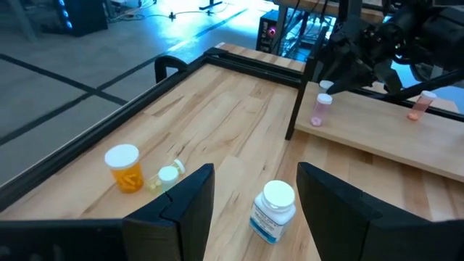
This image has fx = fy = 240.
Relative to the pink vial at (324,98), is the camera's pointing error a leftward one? Yes
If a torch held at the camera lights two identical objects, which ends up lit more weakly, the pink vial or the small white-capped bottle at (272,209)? The pink vial
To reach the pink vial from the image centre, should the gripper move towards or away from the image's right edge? Towards
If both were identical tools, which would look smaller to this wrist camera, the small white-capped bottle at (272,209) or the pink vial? The pink vial
